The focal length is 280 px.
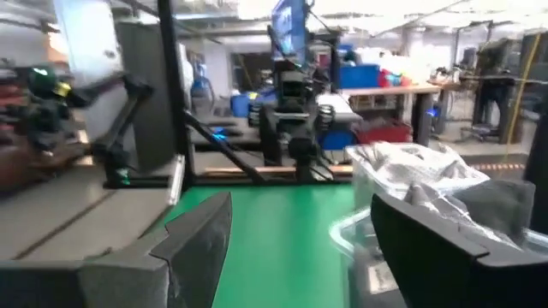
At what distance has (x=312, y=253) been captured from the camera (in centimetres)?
51.6

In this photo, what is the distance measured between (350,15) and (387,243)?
4763 mm

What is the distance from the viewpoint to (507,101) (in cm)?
331.1

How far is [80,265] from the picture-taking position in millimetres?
34

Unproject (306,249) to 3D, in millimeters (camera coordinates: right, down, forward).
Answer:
(56, 180, 528)

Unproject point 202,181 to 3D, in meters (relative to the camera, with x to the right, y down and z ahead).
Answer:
(-0.234, 0.085, 0.867)

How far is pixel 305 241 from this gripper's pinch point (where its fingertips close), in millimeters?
470

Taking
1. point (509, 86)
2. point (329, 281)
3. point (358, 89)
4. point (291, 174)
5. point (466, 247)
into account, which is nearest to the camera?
point (466, 247)

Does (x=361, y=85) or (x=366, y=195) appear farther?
(x=361, y=85)

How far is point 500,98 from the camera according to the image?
132.49 inches

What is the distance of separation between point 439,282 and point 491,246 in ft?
0.049

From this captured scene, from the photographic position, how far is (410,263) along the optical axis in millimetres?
81

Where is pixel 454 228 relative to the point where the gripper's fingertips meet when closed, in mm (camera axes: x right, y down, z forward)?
(38, 1, -34)

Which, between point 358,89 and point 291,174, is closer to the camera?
point 291,174

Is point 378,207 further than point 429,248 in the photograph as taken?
Yes

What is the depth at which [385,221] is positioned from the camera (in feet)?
0.307

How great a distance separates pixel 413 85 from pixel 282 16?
5.366 feet

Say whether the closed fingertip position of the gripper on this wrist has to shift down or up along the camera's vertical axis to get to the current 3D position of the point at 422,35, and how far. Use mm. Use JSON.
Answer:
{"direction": "up", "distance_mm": 1825}

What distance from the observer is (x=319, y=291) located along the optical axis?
42.9cm

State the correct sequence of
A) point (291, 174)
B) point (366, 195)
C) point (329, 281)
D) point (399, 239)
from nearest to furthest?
point (399, 239) → point (329, 281) → point (366, 195) → point (291, 174)

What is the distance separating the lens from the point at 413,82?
7.873 ft

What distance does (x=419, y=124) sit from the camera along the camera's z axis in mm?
2727

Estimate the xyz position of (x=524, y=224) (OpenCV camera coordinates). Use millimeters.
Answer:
(279, 79, 310)

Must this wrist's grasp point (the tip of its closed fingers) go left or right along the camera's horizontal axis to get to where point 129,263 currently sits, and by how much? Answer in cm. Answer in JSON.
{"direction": "left", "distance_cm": 4.0}

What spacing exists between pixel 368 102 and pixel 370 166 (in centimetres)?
211.2

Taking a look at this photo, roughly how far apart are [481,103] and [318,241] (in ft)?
13.192

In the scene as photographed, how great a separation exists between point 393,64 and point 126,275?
2564mm
